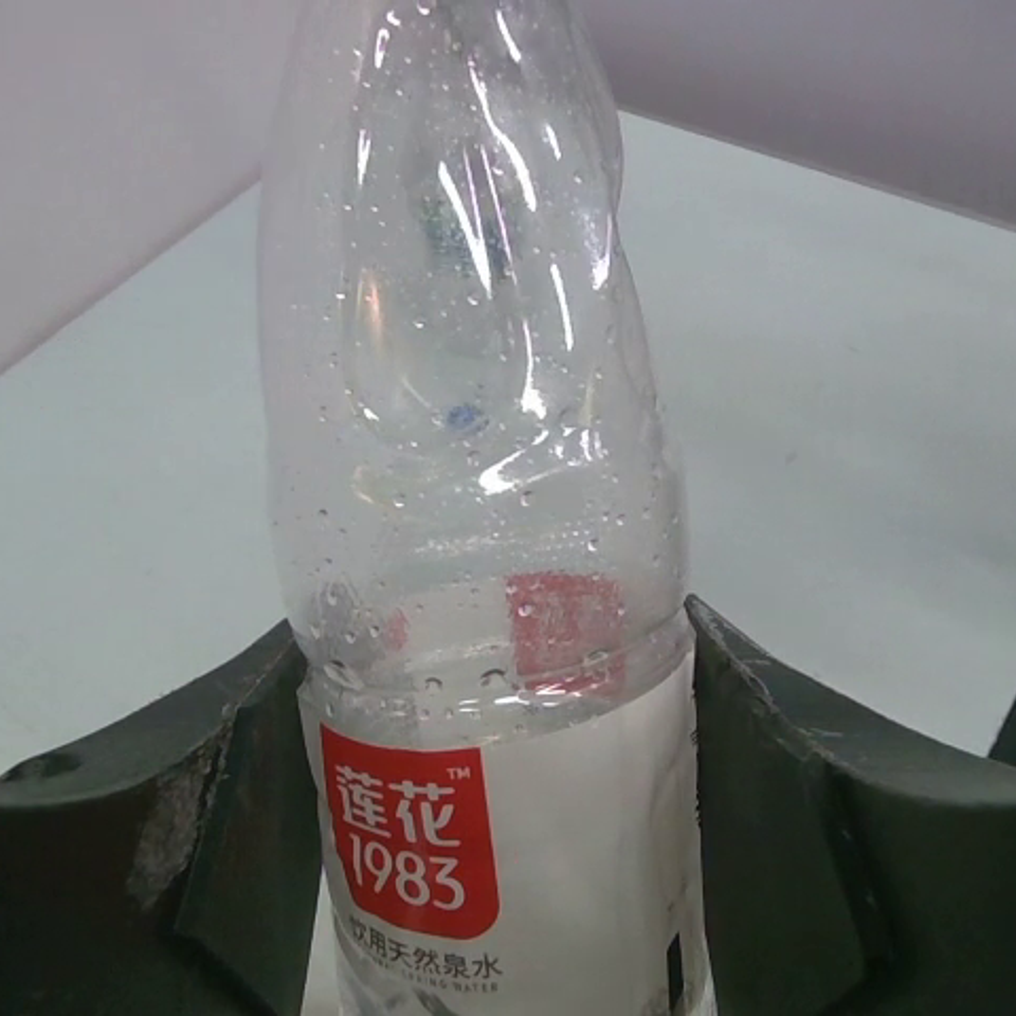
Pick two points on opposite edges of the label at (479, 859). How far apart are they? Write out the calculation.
Physical size ≈ 5.1 cm
Edges: (328, 876), (696, 835)
Size in the image = √((696 - 328)² + (876 - 835)²) = 370 px
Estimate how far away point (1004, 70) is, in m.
0.605
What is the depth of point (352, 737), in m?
0.103
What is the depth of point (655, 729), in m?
0.107
